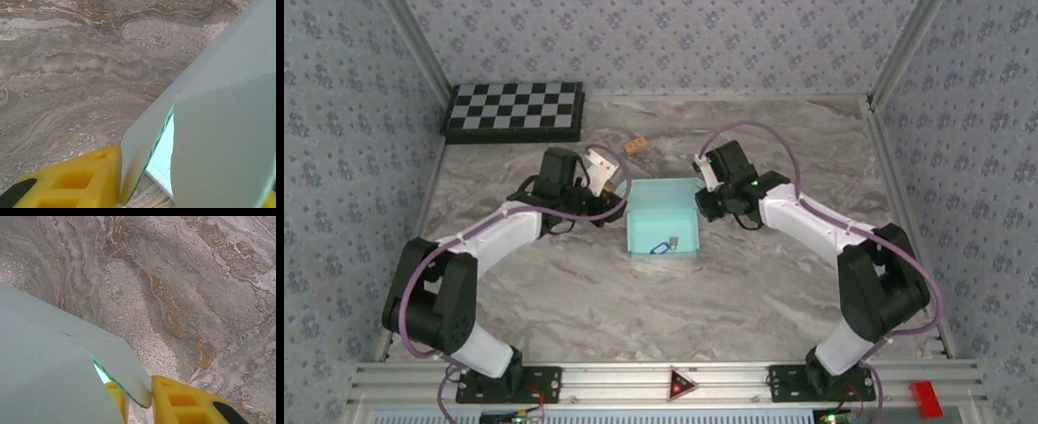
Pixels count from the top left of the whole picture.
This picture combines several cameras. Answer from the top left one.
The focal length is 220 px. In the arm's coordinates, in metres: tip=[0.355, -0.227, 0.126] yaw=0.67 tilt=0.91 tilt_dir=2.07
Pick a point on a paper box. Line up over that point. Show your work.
Paper box: at (232, 109)
Going straight down, the gripper lands at: (149, 157)
Gap right in the image ≈ 0.011 m
Gap up in the image ≈ 0.008 m
Image right, in the arm's axes = (cos(yaw), sin(yaw)) = (cos(0.67), sin(0.67)) = (0.784, 0.621)
Image up, in the arm's axes = (-sin(yaw), cos(yaw)) = (-0.621, 0.784)
Move = gap right * image right + gap up * image up = 0.011 * (0.784, 0.621) + 0.008 * (-0.621, 0.784) = (0.004, 0.013) m
New position = tip + move = (0.355, -0.227) + (0.004, 0.013) = (0.359, -0.214) m
Distance to move = sqrt(0.004^2 + 0.013^2) = 0.014 m
Lined up already (within 0.02 m)? 0.014 < 0.02, so yes
